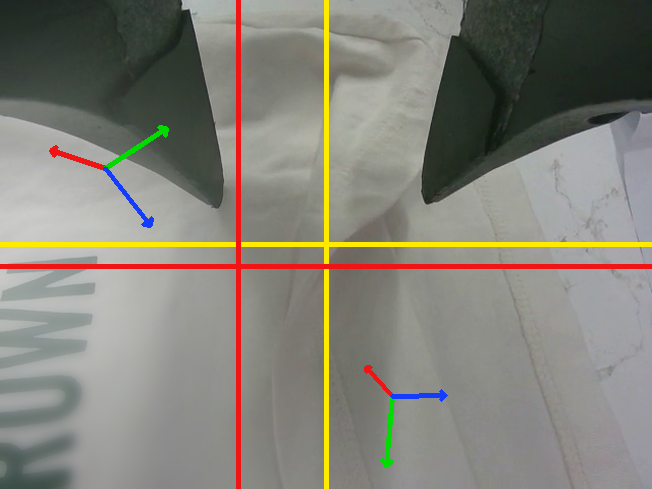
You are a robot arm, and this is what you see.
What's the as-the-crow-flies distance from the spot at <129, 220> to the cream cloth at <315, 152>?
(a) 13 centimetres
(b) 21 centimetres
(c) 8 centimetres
c

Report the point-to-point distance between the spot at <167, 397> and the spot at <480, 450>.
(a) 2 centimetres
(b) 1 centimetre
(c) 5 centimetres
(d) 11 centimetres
d

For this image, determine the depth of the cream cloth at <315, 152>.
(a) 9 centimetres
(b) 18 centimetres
b

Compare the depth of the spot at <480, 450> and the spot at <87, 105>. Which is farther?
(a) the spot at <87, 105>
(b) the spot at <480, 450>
b

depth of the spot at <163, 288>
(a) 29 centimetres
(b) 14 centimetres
b

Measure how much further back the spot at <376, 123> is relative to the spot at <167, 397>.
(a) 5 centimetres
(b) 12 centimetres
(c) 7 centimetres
a

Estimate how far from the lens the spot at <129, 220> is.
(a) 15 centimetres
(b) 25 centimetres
a

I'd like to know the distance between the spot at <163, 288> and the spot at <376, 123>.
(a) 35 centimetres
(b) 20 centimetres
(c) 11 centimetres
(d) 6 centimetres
c

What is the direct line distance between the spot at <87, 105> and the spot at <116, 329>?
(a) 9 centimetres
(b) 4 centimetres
a

